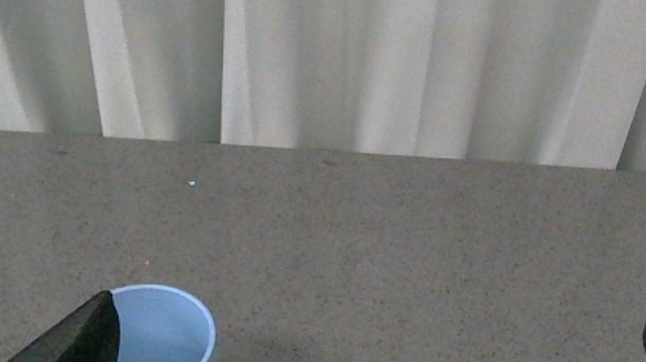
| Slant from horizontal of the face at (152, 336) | 87 deg |
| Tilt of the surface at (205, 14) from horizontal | 85 deg |
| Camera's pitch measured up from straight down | 60 deg |
